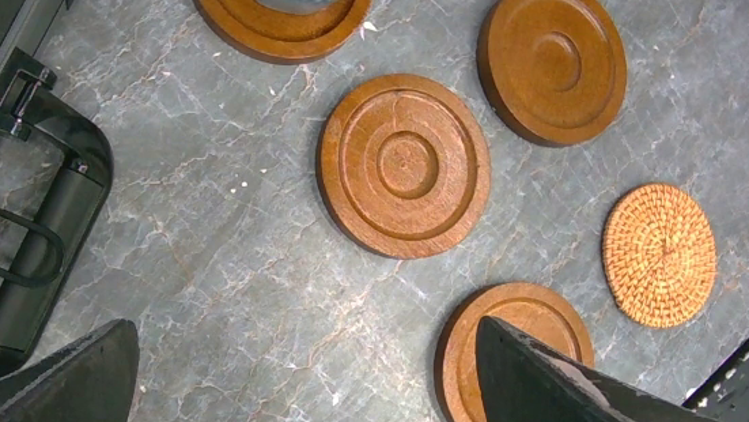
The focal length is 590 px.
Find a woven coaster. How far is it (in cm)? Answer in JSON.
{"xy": [659, 256], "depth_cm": 40.3}
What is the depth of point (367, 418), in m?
0.342
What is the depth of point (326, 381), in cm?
33.6
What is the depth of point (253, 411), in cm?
32.3
